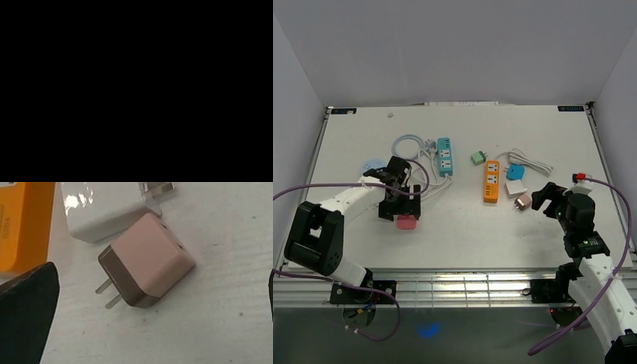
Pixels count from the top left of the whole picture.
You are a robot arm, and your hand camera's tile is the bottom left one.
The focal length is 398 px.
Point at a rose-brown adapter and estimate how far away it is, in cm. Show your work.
Location: (150, 261)
Endpoints: (116, 288), (174, 236)
Span in pixels = √((174 - 116)² + (288 - 236)²) = 78 px
Real span ≈ 4.7 cm
Distance from the camera = focal length × real span / span in pixels = 398 × 4.7 / 78 = 24.0 cm
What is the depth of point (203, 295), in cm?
24.3
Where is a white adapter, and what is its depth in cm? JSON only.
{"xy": [103, 199], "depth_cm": 25.2}
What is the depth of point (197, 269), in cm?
24.8
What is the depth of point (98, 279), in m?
0.272
